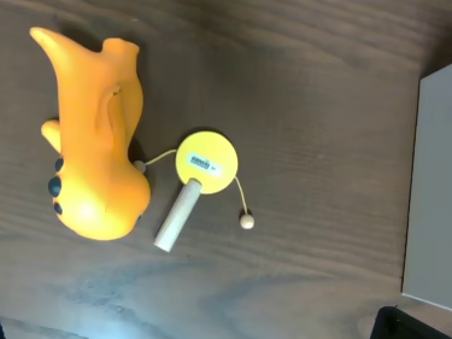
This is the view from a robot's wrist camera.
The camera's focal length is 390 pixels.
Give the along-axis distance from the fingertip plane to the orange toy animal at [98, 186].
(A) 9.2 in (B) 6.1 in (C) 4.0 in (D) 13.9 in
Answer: B
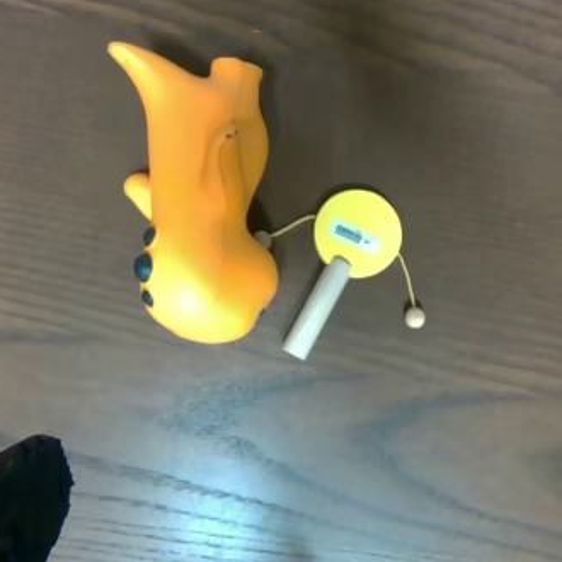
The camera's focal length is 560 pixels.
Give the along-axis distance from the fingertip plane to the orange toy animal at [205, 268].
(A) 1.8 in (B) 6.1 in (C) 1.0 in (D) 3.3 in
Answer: B
